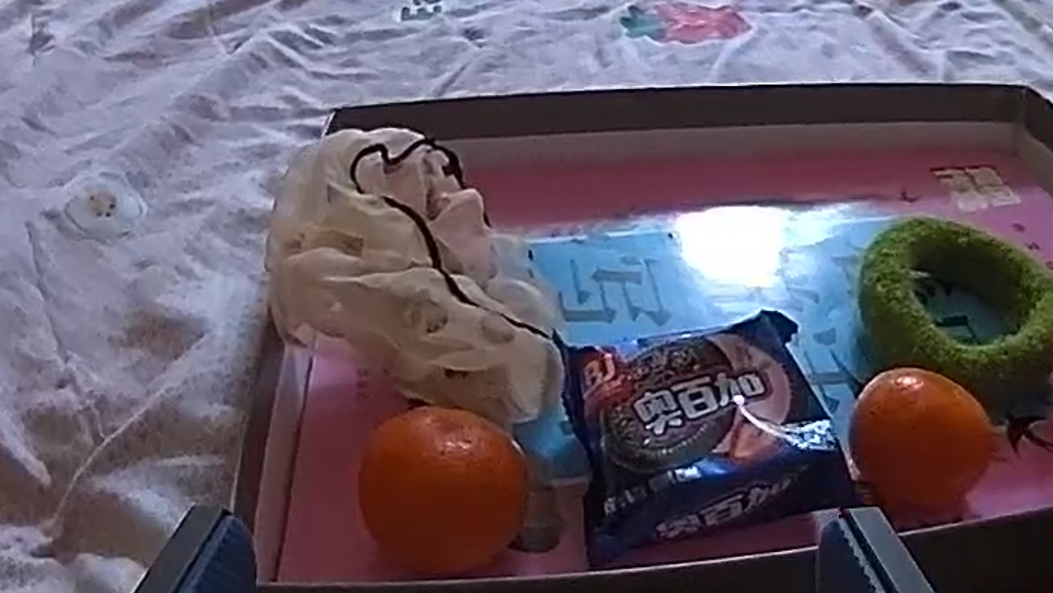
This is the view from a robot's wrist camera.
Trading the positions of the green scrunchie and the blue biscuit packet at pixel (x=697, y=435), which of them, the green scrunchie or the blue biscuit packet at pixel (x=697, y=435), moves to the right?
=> the blue biscuit packet
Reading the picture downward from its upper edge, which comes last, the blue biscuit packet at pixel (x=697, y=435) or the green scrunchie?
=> the blue biscuit packet
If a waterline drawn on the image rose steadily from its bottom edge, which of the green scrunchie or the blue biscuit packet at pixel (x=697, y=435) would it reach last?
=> the green scrunchie
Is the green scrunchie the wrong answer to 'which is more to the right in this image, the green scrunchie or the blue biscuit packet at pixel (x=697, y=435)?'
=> no
